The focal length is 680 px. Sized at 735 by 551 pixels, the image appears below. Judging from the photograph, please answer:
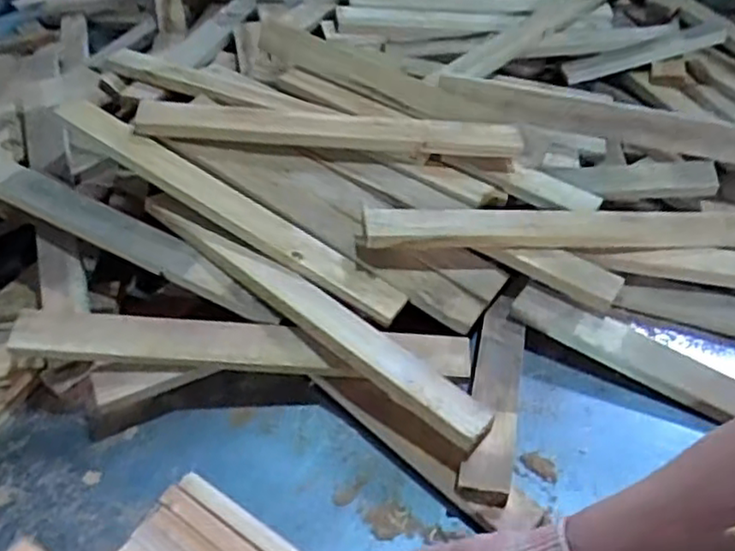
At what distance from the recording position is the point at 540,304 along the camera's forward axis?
82.0 cm

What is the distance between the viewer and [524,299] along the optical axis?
82.8cm

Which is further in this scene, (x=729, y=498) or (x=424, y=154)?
(x=424, y=154)

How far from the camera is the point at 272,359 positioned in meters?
0.77

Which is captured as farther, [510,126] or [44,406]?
[510,126]

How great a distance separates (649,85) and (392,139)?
1.740ft

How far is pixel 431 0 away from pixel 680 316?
2.615ft

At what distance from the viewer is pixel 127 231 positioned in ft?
2.85

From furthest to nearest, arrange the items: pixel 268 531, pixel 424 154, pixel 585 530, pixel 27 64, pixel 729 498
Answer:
pixel 27 64 > pixel 424 154 > pixel 268 531 > pixel 585 530 > pixel 729 498

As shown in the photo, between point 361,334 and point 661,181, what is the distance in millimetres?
513

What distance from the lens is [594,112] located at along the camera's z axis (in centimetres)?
103.9

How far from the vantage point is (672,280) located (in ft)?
2.85

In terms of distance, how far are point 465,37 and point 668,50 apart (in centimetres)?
36.9

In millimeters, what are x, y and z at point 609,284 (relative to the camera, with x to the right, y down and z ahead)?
(303, 11, 846)

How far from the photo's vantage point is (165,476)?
0.73 meters

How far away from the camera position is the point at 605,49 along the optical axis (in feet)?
4.21

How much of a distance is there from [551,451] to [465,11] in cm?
88.1

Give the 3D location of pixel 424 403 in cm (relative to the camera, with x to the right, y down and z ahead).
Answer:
(5.9, 13.2, 69.6)

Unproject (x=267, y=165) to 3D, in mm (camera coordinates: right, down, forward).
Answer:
(-138, -152, 935)

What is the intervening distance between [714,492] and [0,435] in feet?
2.41

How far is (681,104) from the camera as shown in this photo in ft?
3.68

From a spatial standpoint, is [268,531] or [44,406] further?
[44,406]

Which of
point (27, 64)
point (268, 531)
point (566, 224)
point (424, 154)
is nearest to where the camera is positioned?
point (268, 531)
